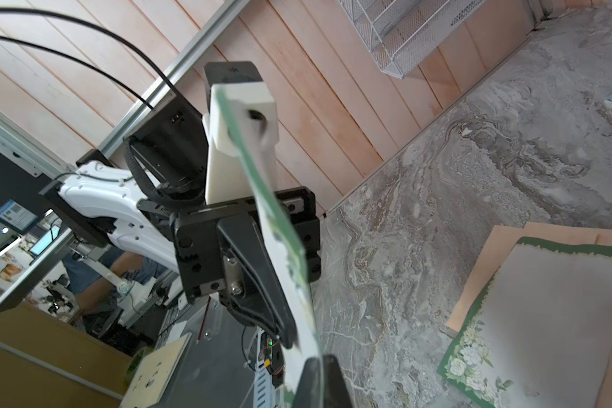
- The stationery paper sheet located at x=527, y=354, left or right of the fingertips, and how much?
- 18.3 cm to the right
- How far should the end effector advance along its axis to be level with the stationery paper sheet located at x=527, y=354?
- ~12.1 cm
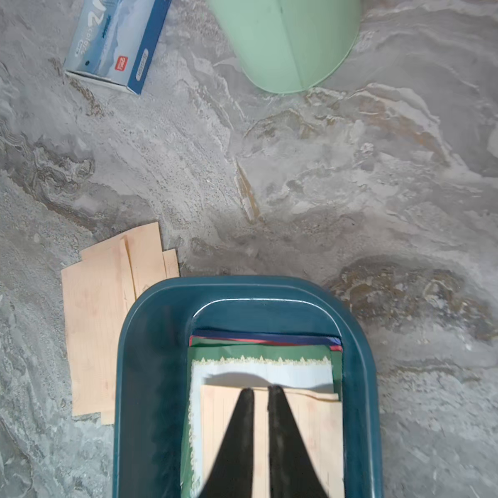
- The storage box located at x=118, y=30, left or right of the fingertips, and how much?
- 15.2 cm to the left
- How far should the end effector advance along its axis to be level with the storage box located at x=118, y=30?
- ~28.4 cm
